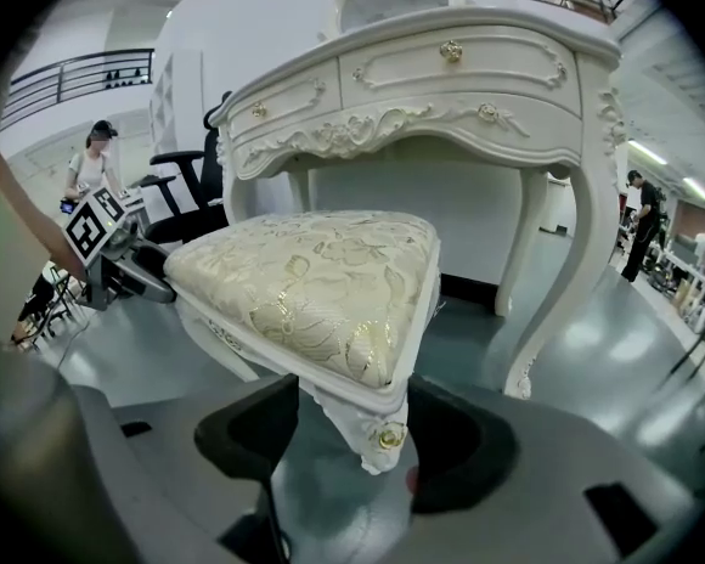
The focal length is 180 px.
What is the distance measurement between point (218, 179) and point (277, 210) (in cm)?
41.8

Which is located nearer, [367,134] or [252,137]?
[367,134]

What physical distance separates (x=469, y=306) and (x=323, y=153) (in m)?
0.75

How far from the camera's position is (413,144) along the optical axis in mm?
501

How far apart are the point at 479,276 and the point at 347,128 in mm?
707

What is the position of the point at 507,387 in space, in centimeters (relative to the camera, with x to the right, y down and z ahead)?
(38.6, 26.1, 33.4)

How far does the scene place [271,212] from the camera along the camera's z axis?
1056 millimetres

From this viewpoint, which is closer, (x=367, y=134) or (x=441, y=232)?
(x=367, y=134)

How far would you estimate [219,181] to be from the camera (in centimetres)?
87.0

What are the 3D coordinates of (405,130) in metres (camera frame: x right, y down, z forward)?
(0.084, -0.246, 0.243)

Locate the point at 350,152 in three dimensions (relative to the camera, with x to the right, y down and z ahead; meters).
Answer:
(-0.004, -0.246, 0.308)

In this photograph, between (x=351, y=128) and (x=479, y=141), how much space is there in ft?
0.70

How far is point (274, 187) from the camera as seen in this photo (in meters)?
0.96

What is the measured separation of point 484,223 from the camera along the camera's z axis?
564mm

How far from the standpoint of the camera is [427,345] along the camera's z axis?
1.802 feet

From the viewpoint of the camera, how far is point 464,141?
0.667 ft

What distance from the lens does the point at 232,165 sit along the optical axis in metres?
0.45

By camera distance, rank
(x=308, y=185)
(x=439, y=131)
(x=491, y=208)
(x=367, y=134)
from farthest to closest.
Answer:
(x=308, y=185)
(x=491, y=208)
(x=367, y=134)
(x=439, y=131)

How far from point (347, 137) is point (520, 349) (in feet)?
1.89

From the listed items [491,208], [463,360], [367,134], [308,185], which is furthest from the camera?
[308,185]

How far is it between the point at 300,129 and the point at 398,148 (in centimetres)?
36.3

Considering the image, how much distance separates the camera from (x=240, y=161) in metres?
0.41

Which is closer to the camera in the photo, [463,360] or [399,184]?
[463,360]
